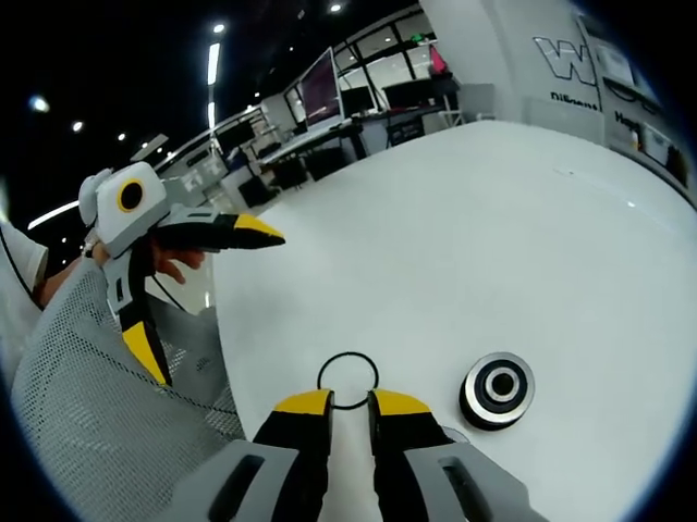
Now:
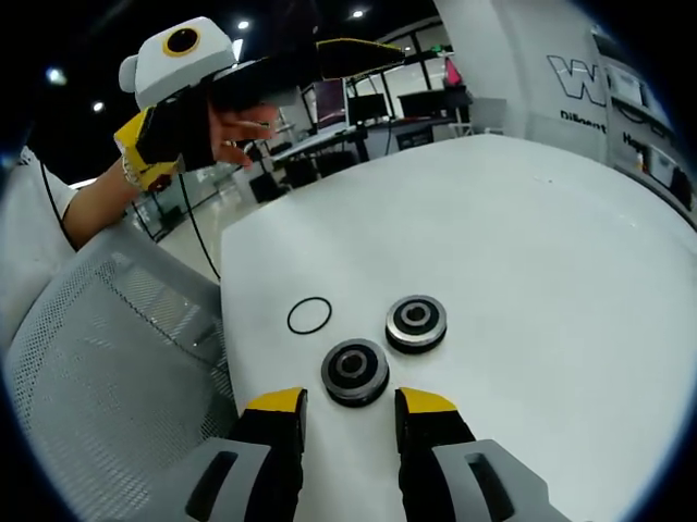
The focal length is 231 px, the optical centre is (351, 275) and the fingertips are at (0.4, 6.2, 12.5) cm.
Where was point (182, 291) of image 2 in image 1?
[165, 339]
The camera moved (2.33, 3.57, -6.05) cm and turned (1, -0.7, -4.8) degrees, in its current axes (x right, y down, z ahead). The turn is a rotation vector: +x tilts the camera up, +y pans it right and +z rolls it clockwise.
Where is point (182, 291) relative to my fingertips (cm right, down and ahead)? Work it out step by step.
Match in image 1: (165, 339)
Lens distortion: too large to triangulate
Depth ≈ 24.2 cm
Right of the camera ≈ -22.0 cm
Down from the camera ≈ 2.1 cm
Offset = (right, down, depth) − fingertips = (-22.0, 2.1, 24.2) − (0.4, 6.2, 12.5) = (-22.4, -4.1, 11.7) cm
Is that point where the fingertips would close? no
